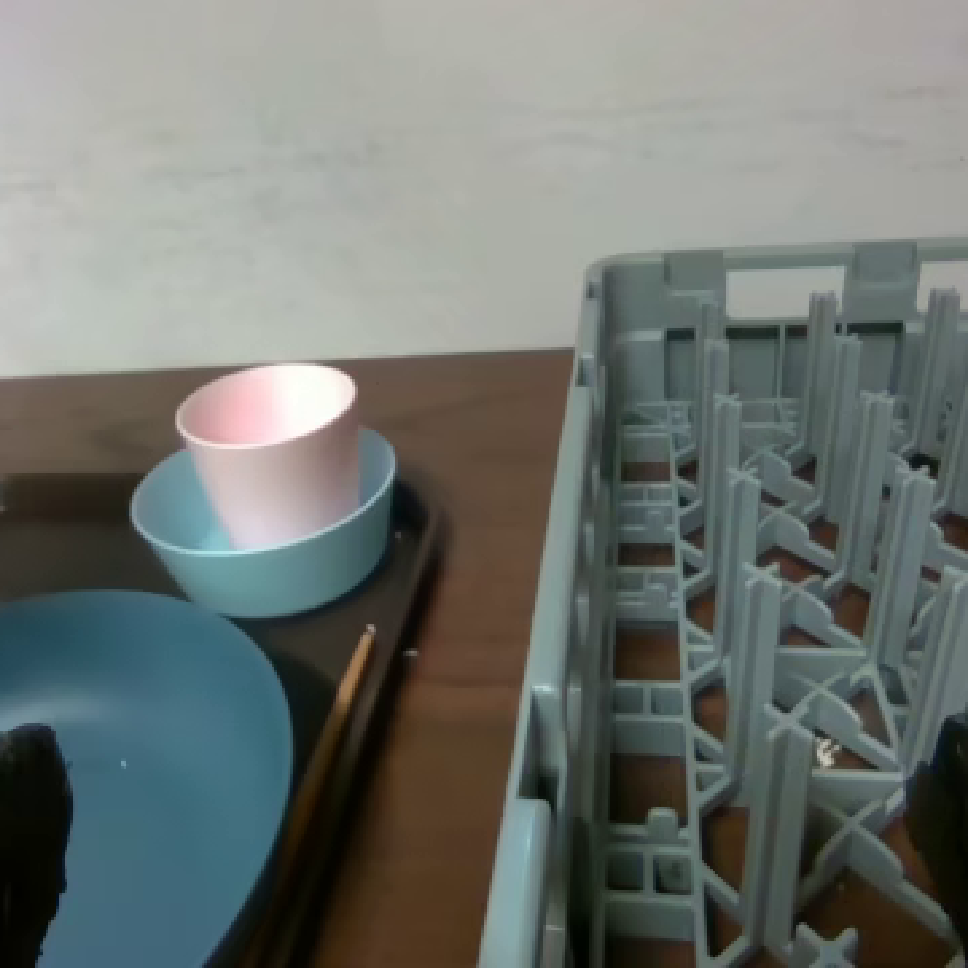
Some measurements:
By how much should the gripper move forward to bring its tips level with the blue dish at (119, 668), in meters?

0.192 m along the approach axis.

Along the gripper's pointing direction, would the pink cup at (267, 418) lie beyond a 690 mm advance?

No

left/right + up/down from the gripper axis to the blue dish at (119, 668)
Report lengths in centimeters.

To line the gripper up with the blue dish at (119, 668) in its own frame, it should move 13.5 cm to the left and 12.6 cm down.

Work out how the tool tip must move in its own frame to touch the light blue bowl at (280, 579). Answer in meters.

The fingertips will meet the light blue bowl at (280, 579) after a gripper-frame move of 0.084 m to the left, 0.117 m down and 0.240 m forward.

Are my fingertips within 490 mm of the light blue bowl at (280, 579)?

Yes

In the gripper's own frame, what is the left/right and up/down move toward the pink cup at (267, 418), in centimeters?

In the tool frame, pointing the fingers straight at the pink cup at (267, 418) calls for a shift of 9.6 cm to the left and 6.6 cm down.

